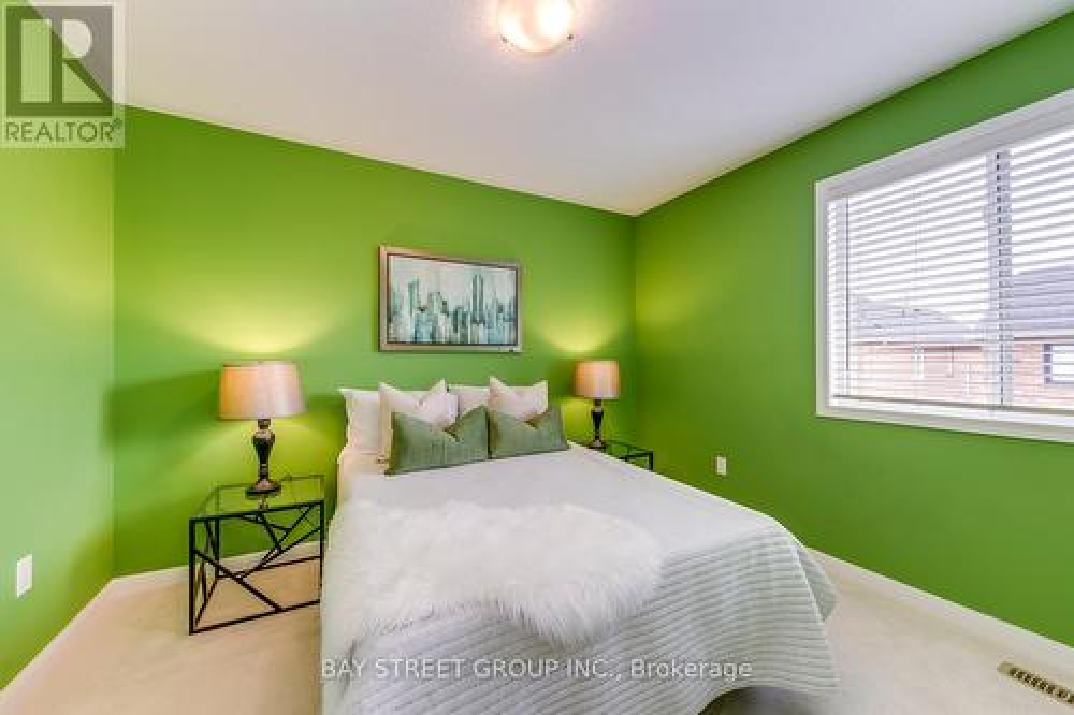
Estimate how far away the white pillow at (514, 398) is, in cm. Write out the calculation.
Opposite edges: (487, 399), (548, 399)
Physical size ≈ 39.8 cm
Size in the image = 548 − 487 = 61 px
Focal length ≈ 410 px
Depth = focal length × physical size ÷ size in the image = 410 × 39.8 ÷ 61 = 267.5 cm
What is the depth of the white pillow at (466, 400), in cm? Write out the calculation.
Opposite edges: (449, 390), (489, 390)
Physical size ≈ 25.7 cm
Size in the image = 489 − 449 = 40 px
Depth = focal length × physical size ÷ size in the image = 410 × 25.7 ÷ 40 = 263.4 cm
